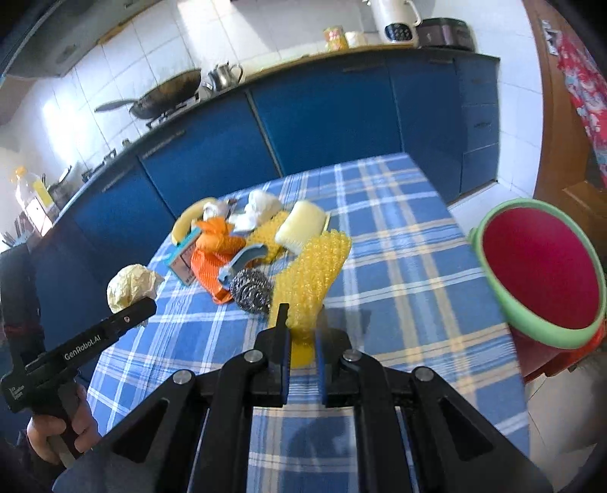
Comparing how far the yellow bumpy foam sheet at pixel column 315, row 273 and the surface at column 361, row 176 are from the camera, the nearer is the yellow bumpy foam sheet at pixel column 315, row 273.
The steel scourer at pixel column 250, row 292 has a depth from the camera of 0.227 m.
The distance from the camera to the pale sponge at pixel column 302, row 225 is 0.281 m.
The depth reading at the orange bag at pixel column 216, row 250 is 0.267 m.
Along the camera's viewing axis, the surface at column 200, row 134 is 0.566 m out.
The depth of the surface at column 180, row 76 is 0.551 m.
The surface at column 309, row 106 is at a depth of 0.602 m.
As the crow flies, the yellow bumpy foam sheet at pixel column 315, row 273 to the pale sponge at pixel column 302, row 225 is 0.156 m.
